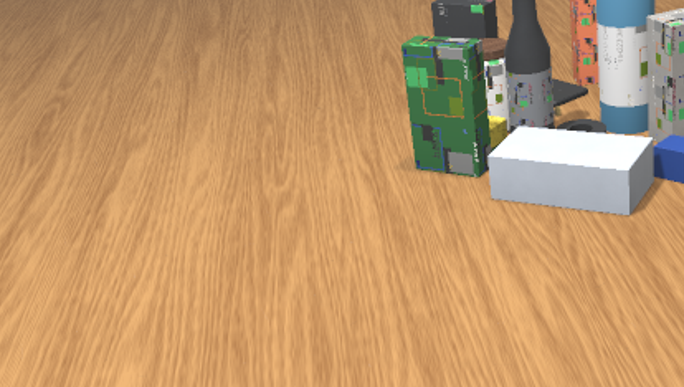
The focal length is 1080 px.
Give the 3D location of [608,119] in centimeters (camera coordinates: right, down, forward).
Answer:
(36.5, -10.1, 146.0)

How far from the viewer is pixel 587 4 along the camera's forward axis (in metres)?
1.59

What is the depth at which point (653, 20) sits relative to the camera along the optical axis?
135.0 centimetres

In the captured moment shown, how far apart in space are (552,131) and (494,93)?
15.7 centimetres

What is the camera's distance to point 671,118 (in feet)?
4.48

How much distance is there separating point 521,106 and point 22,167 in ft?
2.49

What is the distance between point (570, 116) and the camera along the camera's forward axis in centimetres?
153.7

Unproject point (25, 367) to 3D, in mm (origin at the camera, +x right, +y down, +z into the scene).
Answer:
(-325, 179, 1123)

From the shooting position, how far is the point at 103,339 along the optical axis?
3.782 ft

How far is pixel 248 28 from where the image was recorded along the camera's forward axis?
2.19m

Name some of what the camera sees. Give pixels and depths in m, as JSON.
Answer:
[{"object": "cube", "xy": [678, 157], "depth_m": 1.285}, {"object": "bottle", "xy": [623, 28], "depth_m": 1.391}, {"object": "box", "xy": [448, 105], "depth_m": 1.369}]

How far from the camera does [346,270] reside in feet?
3.99

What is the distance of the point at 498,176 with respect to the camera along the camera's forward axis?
51.57 inches
